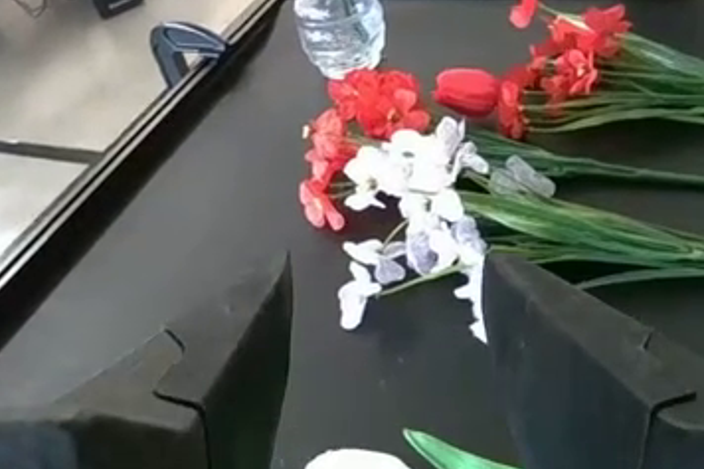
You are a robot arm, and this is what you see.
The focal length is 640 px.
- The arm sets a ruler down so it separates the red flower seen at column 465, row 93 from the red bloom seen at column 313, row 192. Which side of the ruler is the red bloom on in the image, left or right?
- left
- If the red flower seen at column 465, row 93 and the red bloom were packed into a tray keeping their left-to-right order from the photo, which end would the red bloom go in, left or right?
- left
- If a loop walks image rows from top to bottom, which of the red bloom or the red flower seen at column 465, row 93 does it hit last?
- the red bloom
